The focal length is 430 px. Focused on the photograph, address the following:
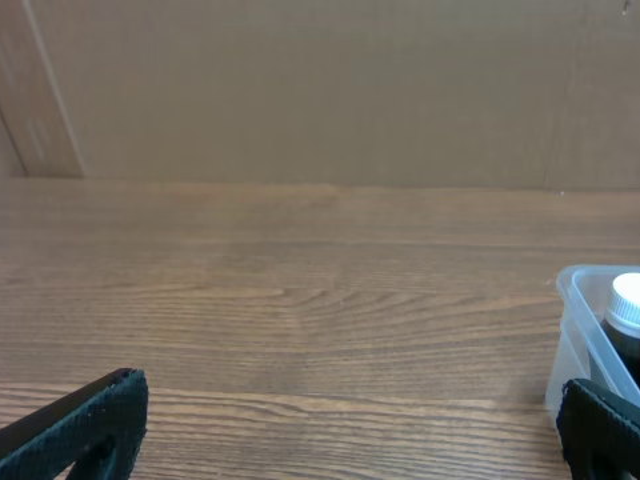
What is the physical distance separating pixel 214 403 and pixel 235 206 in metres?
0.31

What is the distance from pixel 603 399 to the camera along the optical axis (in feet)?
0.25

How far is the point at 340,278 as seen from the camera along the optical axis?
0.42m

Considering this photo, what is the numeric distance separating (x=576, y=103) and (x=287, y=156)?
38.8cm

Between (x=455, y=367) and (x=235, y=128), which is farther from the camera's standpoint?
(x=235, y=128)

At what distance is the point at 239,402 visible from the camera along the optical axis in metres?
0.30

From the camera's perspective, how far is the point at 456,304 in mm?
379

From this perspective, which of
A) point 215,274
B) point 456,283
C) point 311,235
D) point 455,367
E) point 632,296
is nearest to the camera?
point 632,296

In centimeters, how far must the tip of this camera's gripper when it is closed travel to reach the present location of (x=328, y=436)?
19.8

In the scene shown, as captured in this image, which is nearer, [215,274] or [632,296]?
[632,296]

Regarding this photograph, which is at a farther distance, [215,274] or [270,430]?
[215,274]

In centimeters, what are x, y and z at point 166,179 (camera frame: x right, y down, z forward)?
(-22.6, -9.0, 65.7)

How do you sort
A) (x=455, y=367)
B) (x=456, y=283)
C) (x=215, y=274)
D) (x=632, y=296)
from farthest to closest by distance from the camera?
1. (x=215, y=274)
2. (x=456, y=283)
3. (x=455, y=367)
4. (x=632, y=296)

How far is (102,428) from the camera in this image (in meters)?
0.08

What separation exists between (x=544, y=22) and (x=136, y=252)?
1.749 ft

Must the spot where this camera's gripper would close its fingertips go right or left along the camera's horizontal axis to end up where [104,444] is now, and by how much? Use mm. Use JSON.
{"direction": "left", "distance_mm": 47}

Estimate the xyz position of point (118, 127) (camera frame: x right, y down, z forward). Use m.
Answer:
(-0.281, -0.158, 0.626)

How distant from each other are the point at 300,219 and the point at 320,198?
63mm

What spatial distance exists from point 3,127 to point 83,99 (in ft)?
0.46

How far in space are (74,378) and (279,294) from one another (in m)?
0.17

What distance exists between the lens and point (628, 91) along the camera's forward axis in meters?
0.51

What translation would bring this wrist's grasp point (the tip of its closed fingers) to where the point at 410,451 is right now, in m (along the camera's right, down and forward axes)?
(0.049, 0.095, 0.164)

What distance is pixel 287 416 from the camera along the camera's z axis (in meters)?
0.29

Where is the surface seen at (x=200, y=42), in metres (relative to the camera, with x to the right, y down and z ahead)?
(-0.149, -0.248, 0.553)

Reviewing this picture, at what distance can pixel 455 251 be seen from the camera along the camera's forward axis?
0.46 meters

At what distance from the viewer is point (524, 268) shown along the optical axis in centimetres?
42.2

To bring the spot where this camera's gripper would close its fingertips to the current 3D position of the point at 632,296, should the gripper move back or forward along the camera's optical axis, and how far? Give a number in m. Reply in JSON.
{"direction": "forward", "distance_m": 0.106}
